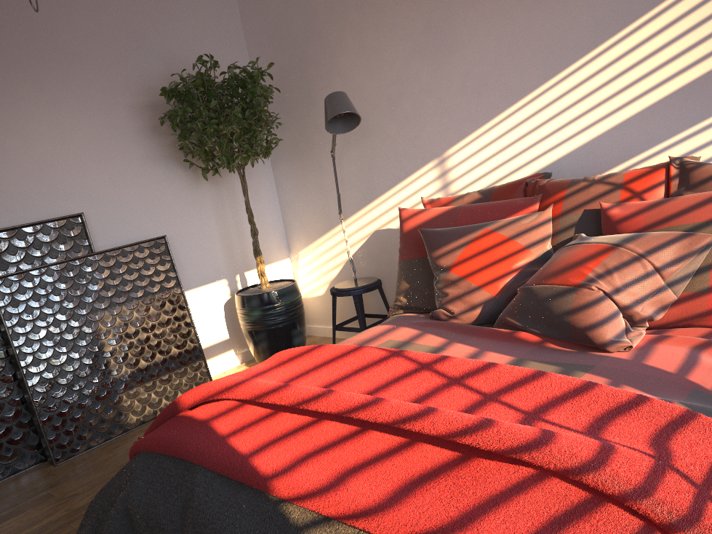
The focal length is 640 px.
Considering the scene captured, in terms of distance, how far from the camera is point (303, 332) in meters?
4.24

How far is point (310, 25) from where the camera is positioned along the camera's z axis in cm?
417

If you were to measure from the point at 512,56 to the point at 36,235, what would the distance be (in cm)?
267

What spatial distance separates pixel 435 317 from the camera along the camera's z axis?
278 centimetres

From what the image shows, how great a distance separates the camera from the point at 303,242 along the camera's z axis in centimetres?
474

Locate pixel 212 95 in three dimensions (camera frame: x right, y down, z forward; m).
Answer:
(-0.85, -1.01, 3.87)

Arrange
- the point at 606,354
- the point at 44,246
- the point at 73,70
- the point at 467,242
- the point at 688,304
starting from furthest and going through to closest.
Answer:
the point at 73,70 → the point at 44,246 → the point at 467,242 → the point at 688,304 → the point at 606,354

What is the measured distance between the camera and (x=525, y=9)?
10.5 ft

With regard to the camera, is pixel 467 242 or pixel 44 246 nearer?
pixel 467 242

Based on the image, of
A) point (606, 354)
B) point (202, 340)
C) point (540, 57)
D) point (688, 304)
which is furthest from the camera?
point (202, 340)

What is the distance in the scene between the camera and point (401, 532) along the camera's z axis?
4.50 ft

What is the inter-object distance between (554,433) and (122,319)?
289 centimetres

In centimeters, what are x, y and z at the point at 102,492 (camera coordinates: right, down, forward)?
(-89, 79, 223)

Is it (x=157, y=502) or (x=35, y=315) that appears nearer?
(x=157, y=502)

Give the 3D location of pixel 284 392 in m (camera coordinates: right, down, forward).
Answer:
(-0.21, 0.38, 1.93)

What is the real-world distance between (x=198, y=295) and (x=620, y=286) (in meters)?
2.88

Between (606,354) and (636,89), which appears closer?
(606,354)

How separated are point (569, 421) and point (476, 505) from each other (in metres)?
0.37

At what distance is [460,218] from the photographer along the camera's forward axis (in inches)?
123

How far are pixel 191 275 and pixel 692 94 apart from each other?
3.03 metres

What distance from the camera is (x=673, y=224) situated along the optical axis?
238cm

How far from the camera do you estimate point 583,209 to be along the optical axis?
284 cm

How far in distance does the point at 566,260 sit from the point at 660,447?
1.07 metres
